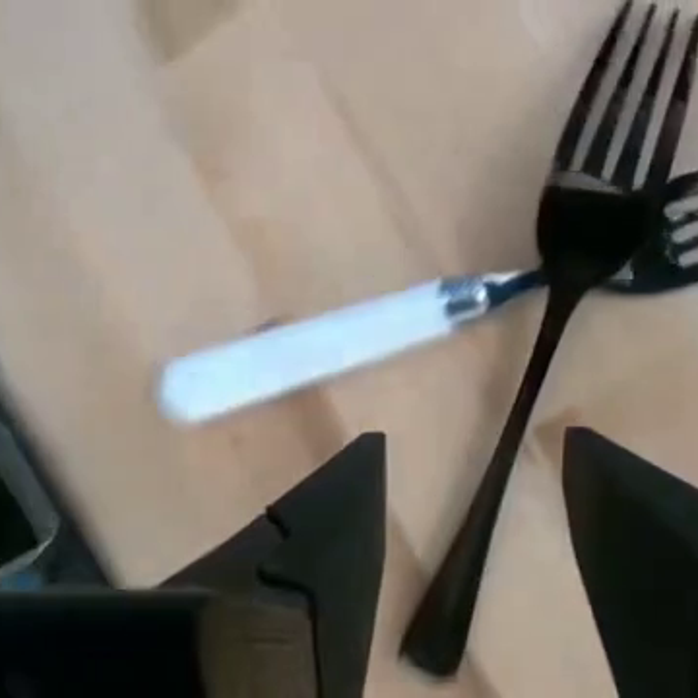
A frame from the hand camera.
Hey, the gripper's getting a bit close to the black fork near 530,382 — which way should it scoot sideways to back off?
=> Left.
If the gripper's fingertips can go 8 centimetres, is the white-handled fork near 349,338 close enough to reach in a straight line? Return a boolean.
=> True
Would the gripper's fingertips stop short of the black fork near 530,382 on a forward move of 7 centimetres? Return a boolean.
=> False
